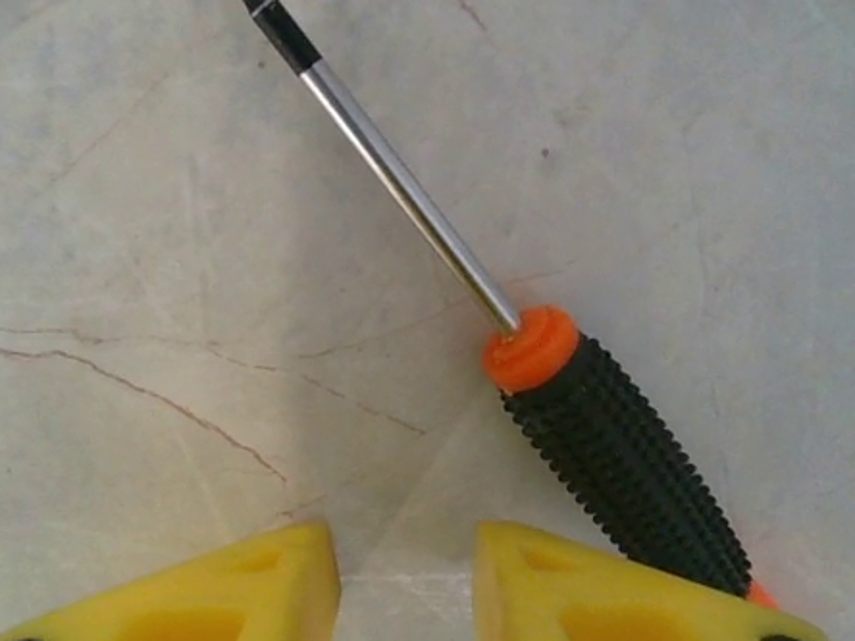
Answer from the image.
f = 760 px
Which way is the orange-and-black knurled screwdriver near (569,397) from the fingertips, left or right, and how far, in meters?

0.019 meters to the right

